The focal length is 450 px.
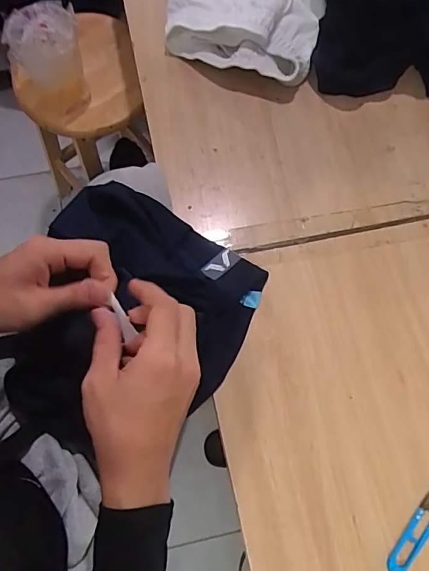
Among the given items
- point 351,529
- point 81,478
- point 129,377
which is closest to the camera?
point 129,377

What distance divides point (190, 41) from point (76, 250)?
0.495 metres

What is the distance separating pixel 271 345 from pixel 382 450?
191 mm

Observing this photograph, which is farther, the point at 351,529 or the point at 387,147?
the point at 387,147

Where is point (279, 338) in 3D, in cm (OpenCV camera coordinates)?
(8.6, 7.1, 59.9)

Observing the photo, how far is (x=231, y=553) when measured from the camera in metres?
1.261

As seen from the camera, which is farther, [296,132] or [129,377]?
[296,132]

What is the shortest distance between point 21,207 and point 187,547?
121.1cm

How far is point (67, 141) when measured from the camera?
1.308 metres

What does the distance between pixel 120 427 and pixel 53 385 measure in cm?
13.5

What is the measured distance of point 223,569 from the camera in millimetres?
1252

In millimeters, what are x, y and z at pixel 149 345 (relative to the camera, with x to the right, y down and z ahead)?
(-49, 45, 341)

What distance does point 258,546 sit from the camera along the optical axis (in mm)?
530

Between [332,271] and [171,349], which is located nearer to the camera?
[171,349]

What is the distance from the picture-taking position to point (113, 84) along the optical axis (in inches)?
37.69

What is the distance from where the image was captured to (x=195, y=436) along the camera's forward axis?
1.341 metres

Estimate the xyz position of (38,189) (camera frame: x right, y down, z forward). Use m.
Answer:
(-0.614, -0.335, 1.572)

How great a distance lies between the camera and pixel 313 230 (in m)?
0.653

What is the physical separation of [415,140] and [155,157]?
399mm

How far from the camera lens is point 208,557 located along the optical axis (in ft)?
4.151

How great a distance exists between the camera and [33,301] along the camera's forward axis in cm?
37.7

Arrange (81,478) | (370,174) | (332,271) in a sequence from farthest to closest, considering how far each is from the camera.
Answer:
(370,174) → (332,271) → (81,478)

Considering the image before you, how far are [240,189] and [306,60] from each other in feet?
0.781
